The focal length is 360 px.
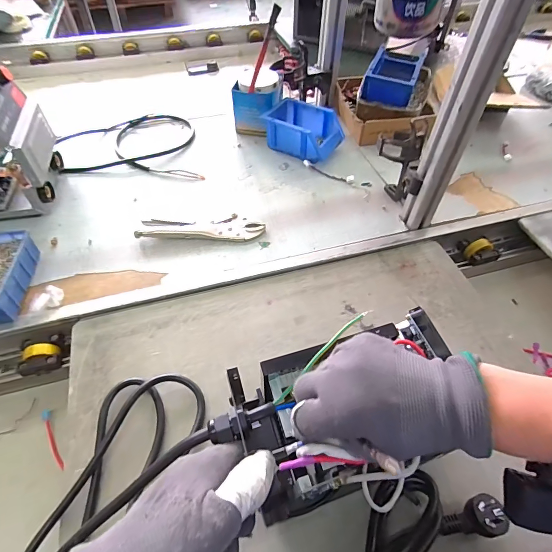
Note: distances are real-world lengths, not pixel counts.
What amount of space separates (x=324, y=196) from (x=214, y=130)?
339 mm

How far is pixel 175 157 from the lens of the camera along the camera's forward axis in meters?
0.761

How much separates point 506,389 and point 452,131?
0.384 metres

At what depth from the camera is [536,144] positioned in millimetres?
858

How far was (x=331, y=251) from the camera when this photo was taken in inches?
23.27

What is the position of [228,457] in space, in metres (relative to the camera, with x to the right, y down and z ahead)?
(-0.033, 0.128, 0.250)

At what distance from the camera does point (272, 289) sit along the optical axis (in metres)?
0.554

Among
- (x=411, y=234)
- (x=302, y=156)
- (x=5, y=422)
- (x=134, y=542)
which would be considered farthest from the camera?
(x=302, y=156)

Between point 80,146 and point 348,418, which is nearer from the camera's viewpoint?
point 348,418

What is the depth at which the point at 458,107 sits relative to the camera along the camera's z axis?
0.465 meters

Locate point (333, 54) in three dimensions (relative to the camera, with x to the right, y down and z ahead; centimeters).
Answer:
(13.1, -50.3, 80.5)

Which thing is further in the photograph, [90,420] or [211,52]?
[211,52]

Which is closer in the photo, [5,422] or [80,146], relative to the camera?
[5,422]

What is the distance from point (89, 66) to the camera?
3.953 feet

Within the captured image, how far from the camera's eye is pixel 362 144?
792 mm

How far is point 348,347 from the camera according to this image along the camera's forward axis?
266mm

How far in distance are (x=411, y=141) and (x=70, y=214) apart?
615 mm

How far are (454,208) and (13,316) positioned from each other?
72.5cm

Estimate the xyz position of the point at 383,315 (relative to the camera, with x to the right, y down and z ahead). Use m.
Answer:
(0.160, 0.059, 0.526)

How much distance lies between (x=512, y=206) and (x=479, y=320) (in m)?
0.292

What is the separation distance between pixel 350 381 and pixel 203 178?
0.587m

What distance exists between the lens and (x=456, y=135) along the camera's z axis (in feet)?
1.612

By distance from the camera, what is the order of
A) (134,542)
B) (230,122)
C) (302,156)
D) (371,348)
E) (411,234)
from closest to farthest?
(134,542) < (371,348) < (411,234) < (302,156) < (230,122)
